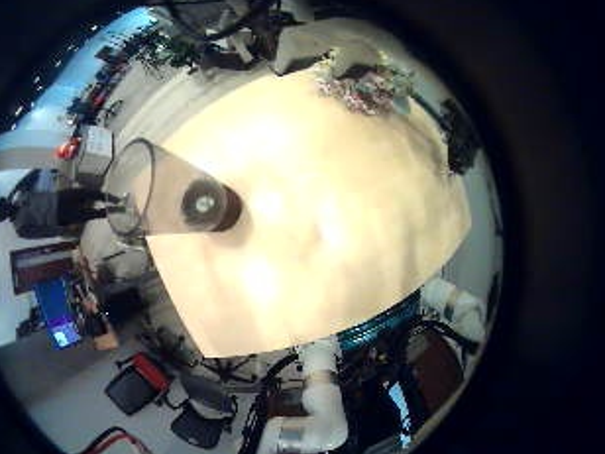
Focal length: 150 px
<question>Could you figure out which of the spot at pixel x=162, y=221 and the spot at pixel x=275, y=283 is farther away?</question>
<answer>spot at pixel x=275, y=283</answer>
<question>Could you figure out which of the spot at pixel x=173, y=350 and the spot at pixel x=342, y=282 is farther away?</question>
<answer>spot at pixel x=173, y=350</answer>
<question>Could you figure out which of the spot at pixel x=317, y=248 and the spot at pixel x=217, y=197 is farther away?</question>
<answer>spot at pixel x=317, y=248</answer>
